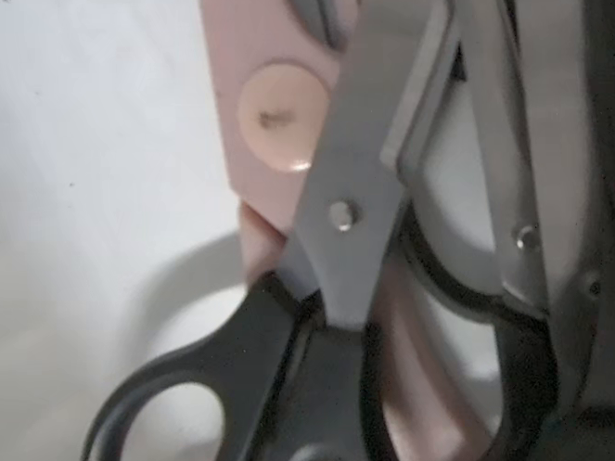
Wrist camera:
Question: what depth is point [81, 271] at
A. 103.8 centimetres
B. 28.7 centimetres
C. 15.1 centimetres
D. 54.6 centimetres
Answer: C

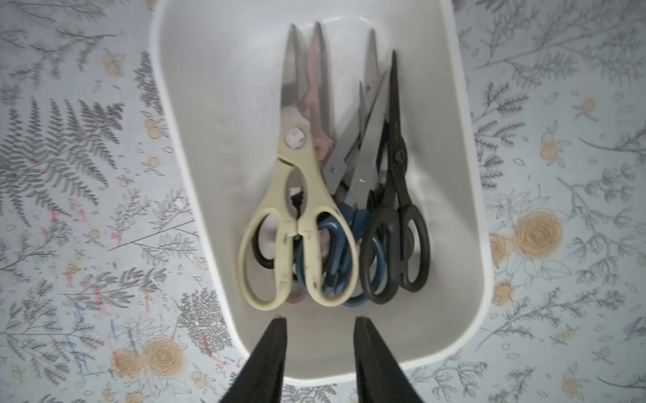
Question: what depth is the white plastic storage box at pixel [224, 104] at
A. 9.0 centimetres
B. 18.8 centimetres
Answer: B

